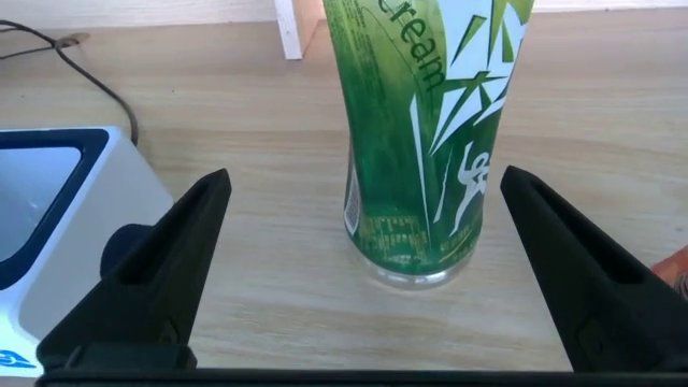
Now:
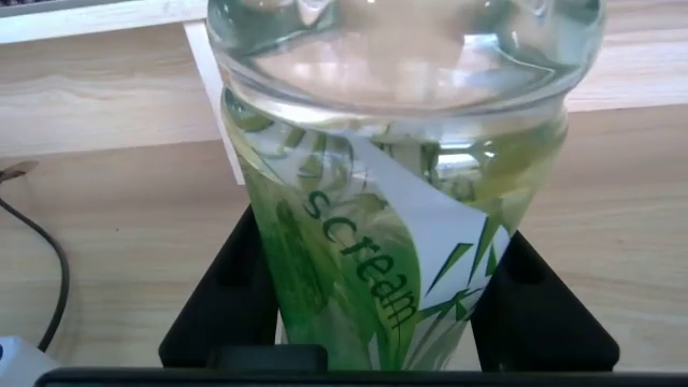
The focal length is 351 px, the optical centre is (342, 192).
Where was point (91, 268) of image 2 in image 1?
[154, 118]
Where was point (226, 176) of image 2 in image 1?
[274, 53]
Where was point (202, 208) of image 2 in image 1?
[252, 76]
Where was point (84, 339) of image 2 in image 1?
[155, 168]
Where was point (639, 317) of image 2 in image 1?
[670, 180]
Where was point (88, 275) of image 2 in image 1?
[152, 124]
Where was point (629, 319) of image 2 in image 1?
[660, 181]
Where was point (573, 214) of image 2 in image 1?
[621, 97]
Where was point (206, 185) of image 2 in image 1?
[255, 58]
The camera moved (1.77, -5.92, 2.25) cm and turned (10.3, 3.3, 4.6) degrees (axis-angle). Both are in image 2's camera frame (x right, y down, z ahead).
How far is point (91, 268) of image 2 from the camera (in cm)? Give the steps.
Match in image 1: (154, 118)
Lens distortion: small
Corrected for the turn = (154, 118) rotated by (-10.3, -3.3, -4.6) degrees = (128, 197)
Disparity in y = 197 - 268 = -71 px
Pixels from centre = 197 - 192 = 5 px
Depth = (focal length * move down - pixels from centre * move ahead) / disparity = (351 * (-5.92) - 5 * 2.25) / (-71) = (-2077.92 - 11.25) / (-71) = -2089.17 / (-71) = 29.4 cm
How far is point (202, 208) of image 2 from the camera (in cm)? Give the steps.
Match in image 1: (252, 76)
Lens distortion: small
Corrected for the turn = (252, 76) rotated by (-10.3, -3.3, -4.6) degrees = (228, 149)
Disparity in y = 149 - 208 = -59 px
Pixels from centre = 149 - 192 = -43 px
Depth = (focal length * move down - pixels from centre * move ahead) / disparity = (351 * (-5.92) - (-43) * 2.25) / (-59) = (-2077.92 - (-96.75)) / (-59) = -1981.17 / (-59) = 33.6 cm
